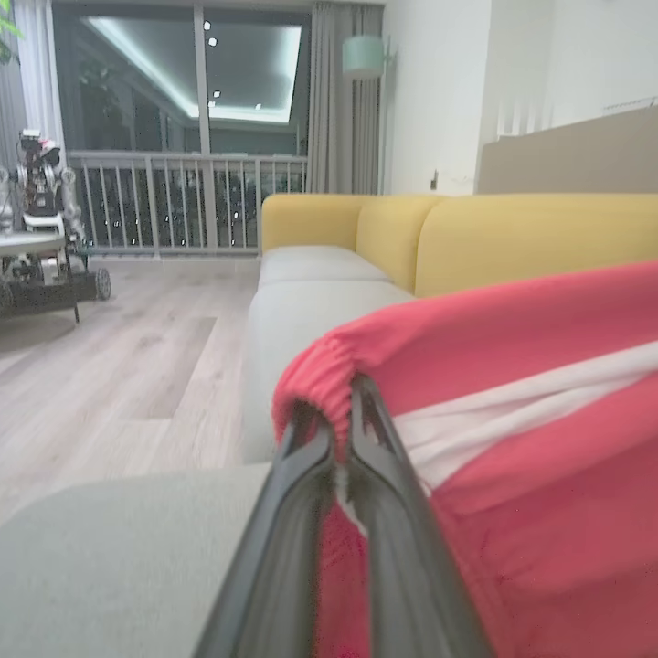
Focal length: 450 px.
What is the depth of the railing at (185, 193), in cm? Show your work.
Actual span: about 77.2 cm
Edges: (184, 254), (187, 154)
Apparent span = sqrt((187 - 184)^2 + (254 - 154)^2) = 100 px
Distance = focal length * actual span / apparent span = 450 * 77.2 / 100 = 347.4 cm
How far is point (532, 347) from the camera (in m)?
0.125
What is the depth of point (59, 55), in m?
3.260
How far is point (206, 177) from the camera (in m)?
3.468
